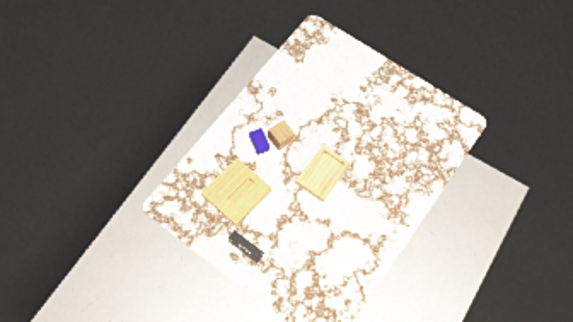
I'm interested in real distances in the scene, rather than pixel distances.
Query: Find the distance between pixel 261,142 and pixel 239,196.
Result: 108 mm
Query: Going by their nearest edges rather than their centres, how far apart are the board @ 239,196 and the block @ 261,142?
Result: 32 mm
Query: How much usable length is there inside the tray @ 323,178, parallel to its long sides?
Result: 74 mm
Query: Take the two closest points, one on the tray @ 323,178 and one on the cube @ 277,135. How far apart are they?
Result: 50 mm
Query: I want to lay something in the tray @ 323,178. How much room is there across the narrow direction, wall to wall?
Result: 47 mm
